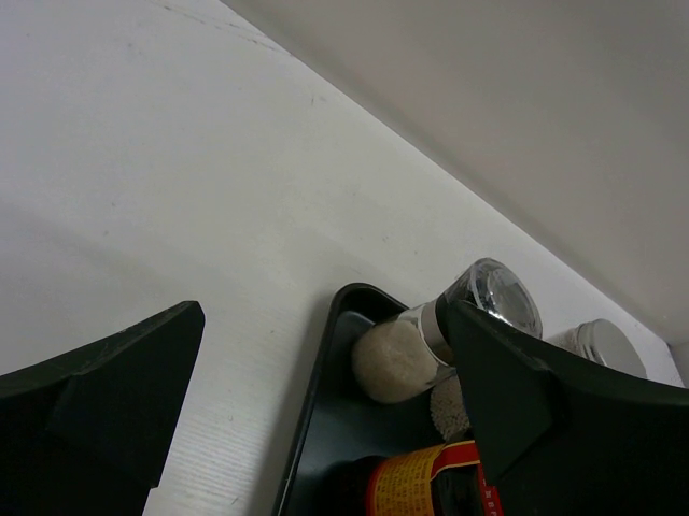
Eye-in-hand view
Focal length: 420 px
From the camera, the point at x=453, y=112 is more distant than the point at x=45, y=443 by 50 cm.
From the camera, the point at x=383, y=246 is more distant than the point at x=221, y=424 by 18 cm.
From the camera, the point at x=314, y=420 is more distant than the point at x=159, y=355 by 17 cm.
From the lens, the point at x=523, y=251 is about 62 cm away.
